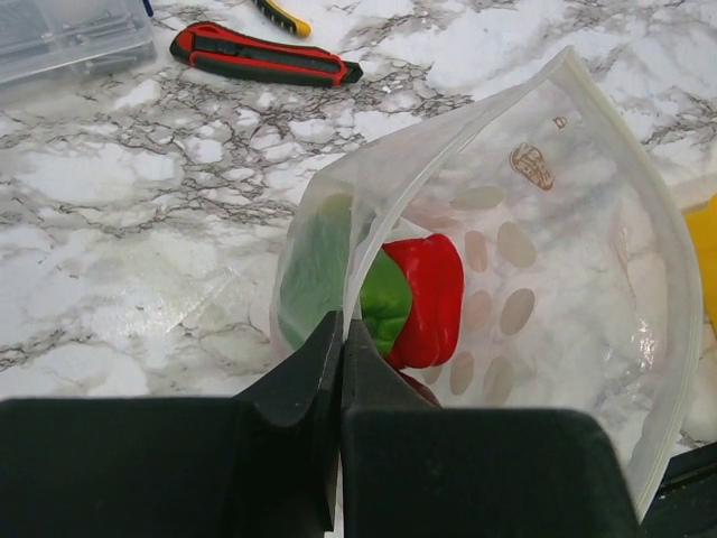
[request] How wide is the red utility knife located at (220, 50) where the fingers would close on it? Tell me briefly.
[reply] The red utility knife located at (220, 50) is approximately 34 mm in width.
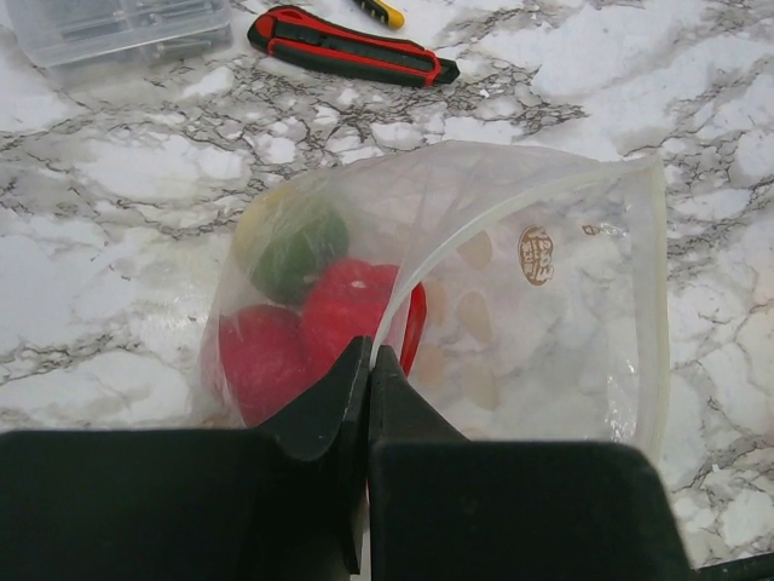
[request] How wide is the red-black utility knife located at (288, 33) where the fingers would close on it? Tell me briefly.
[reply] The red-black utility knife located at (288, 33) is approximately 32 mm in width.
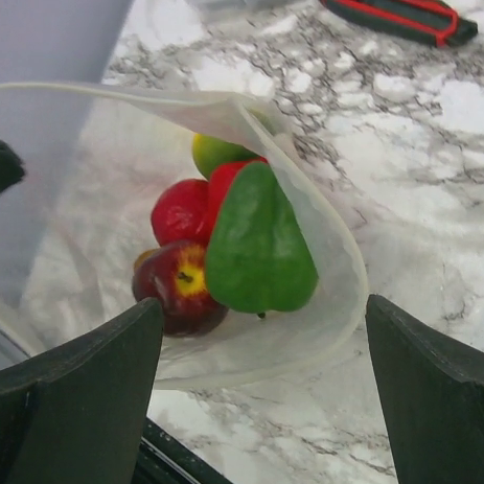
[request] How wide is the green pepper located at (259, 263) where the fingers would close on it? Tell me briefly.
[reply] The green pepper located at (259, 263) is approximately 58 mm in width.
